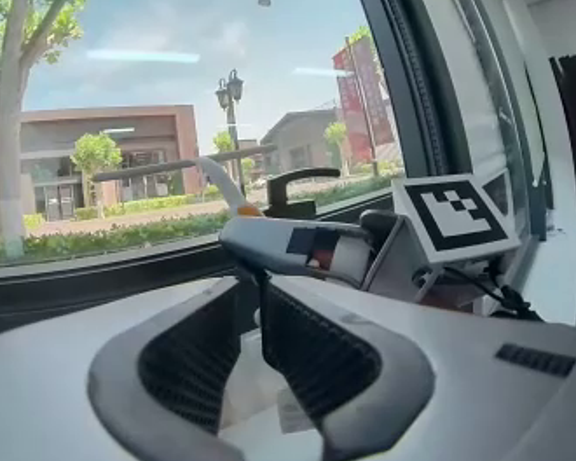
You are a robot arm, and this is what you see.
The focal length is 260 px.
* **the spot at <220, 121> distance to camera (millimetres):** 342
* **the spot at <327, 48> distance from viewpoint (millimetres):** 451
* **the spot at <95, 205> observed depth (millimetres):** 262
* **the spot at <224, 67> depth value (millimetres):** 336
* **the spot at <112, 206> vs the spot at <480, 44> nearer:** spot at <112, 206>
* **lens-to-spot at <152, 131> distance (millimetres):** 292
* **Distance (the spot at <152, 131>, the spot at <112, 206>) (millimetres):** 108
